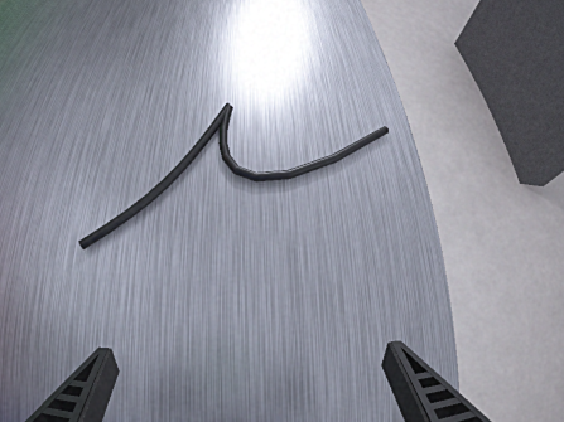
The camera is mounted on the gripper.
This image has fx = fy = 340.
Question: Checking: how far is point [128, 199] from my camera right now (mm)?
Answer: About 201 mm.

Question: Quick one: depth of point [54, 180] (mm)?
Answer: About 198 mm.

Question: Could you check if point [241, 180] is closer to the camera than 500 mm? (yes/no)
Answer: Yes.

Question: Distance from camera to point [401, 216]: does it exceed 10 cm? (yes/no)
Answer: Yes.

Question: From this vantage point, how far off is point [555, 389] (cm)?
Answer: About 84.7 cm.

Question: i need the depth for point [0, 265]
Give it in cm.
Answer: About 16.6 cm.

